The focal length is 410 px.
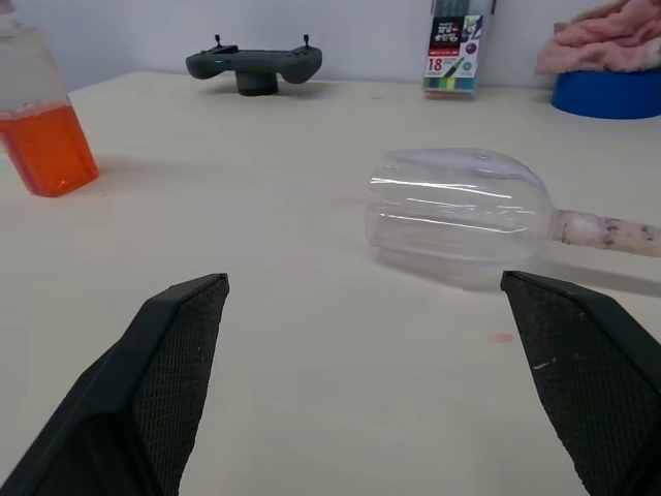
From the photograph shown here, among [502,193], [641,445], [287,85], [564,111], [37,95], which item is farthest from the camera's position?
[287,85]

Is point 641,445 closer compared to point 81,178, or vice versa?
point 641,445

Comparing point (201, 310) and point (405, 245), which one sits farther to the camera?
point (405, 245)

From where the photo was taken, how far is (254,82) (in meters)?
0.606

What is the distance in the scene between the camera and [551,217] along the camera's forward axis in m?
0.203

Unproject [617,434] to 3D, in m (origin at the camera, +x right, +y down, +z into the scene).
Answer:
(0.046, 0.029, 0.063)

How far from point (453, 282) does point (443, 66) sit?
41.6cm

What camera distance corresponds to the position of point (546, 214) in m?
0.202

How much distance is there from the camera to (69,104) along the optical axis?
0.364 meters

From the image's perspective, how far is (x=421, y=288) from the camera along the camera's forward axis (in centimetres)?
22.2

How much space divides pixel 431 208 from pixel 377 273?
4.8 centimetres

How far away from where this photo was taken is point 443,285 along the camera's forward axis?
0.731ft

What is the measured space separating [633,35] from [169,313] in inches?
23.09

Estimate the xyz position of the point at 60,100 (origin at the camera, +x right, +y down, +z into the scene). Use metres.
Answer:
(-0.229, -0.129, 0.352)

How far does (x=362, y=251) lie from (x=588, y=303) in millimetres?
184

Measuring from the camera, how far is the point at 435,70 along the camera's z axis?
0.542m

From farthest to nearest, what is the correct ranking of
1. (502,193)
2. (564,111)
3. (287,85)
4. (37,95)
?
(287,85) > (564,111) > (37,95) > (502,193)

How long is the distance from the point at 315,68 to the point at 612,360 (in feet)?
1.945

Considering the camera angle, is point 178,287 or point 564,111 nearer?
point 178,287

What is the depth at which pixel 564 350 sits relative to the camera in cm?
7.8

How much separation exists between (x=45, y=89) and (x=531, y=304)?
402 millimetres

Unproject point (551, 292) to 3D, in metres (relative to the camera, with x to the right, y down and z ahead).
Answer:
(0.047, 0.009, 0.084)

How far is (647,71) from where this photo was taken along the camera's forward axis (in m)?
0.434
